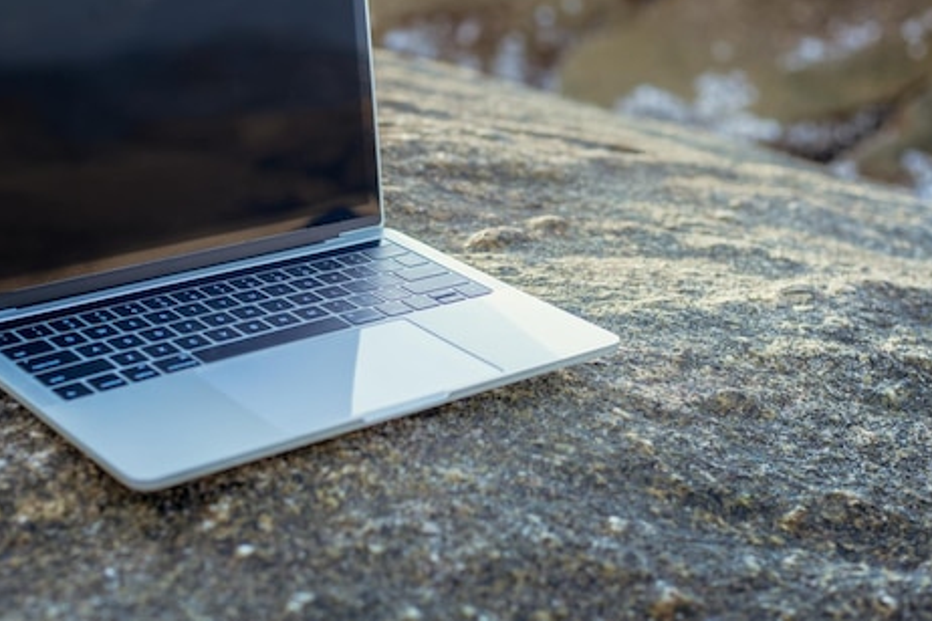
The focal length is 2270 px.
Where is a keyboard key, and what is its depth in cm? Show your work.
Location: (271, 339)
Edges: (194, 355), (345, 321)
Apparent size = √((345 - 194)² + (355 - 321)²) = 155 px
Actual size ≈ 8.3 cm
Distance = focal length × actual size / apparent size = 2270 × 8.3 / 155 = 121.6 cm
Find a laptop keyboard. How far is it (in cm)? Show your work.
Location: (220, 319)
Edges: (11, 359), (483, 287)
Apparent size = √((483 - 11)² + (359 - 287)²) = 477 px
Actual size ≈ 26.0 cm
Distance = focal length × actual size / apparent size = 2270 × 26.0 / 477 = 123.7 cm
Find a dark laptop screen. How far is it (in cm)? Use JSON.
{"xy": [136, 95], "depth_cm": 128.7}
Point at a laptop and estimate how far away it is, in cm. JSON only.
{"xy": [178, 186], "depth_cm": 130.0}
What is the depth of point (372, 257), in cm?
134.3
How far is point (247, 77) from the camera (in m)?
1.33
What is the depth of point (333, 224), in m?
1.36
